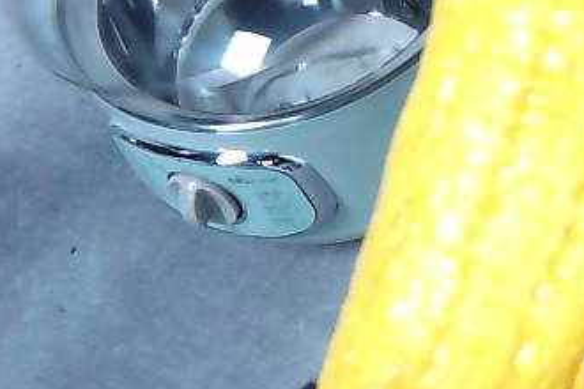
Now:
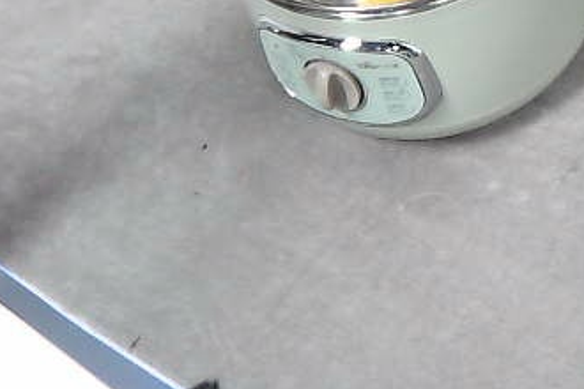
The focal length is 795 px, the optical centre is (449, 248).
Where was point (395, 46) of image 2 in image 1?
[272, 160]
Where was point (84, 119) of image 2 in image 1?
out of view
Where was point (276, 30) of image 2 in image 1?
[134, 141]
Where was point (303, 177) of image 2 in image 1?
[188, 288]
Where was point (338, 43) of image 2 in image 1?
[208, 156]
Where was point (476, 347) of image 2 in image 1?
out of view
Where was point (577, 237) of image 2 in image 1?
hidden
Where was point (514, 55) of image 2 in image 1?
hidden
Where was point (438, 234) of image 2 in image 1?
hidden
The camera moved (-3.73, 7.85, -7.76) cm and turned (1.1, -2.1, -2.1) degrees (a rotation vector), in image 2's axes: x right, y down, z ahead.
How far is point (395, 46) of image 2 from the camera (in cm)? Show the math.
Match in image 1: (272, 160)
Lens distortion: small
Without the rotation = (272, 160) rotated by (-1.1, 2.1, 2.1) degrees = (306, 170)
Disparity in y = 170 - 46 = 124 px
Pixels from centre = 170 - 248 = -78 px
Depth = (focal length · move down - pixels from centre · move ahead) / disparity = (795 · 7.85 - (-78) · (-7.76)) / 124 = (6240.75 - 605.28) / 124 = 5635.47 / 124 = 45.4 cm
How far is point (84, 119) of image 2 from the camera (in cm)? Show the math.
Match in image 1: out of view, so can't triangulate
Depth by eye ≈ 62.9 cm
